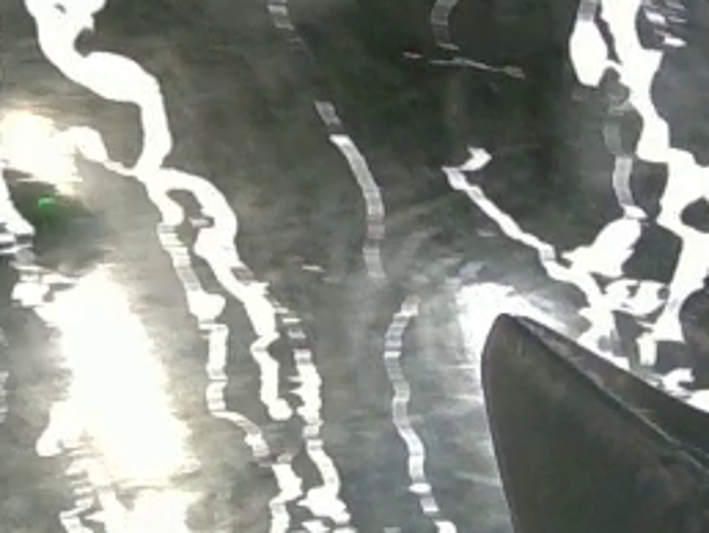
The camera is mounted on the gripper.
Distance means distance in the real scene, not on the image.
how far apart the spot at (x=75, y=528) and the spot at (x=116, y=17)
A rough figure will do. Tell me briefly.

Roughly 6 in.

how far apart the spot at (x=677, y=328) and the spot at (x=204, y=295)
A rough figure will do. Tell me briefly.

Roughly 5 in.

how far apart the spot at (x=537, y=199) and the spot at (x=179, y=298)
A rough figure will do. Tell me briefly.

Roughly 4 in.

